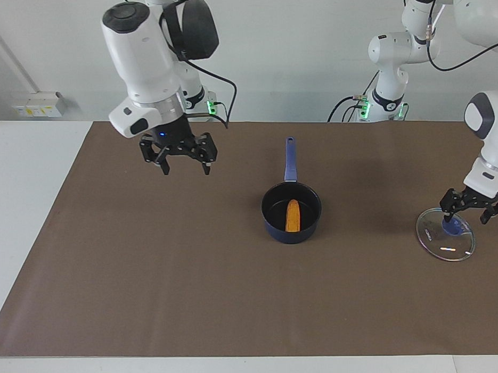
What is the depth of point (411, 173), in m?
1.100
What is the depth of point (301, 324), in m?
0.818
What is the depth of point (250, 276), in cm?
88.8
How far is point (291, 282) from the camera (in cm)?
88.1
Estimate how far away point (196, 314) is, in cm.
82.9
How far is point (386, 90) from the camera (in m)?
1.264
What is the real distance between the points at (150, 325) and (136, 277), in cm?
13.8
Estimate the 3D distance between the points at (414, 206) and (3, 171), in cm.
134.1
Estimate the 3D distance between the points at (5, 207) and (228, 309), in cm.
77.2
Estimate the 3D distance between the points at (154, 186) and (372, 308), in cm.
75.1
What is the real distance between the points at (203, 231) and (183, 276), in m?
0.142
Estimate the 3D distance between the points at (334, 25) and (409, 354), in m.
1.438
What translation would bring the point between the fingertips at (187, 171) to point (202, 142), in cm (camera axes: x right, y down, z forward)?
5.5, -5.5, -8.6
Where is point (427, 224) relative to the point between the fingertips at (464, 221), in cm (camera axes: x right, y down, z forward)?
-2.5, 2.8, 15.4
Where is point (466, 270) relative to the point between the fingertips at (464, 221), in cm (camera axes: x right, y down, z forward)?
4.8, 14.5, 7.6
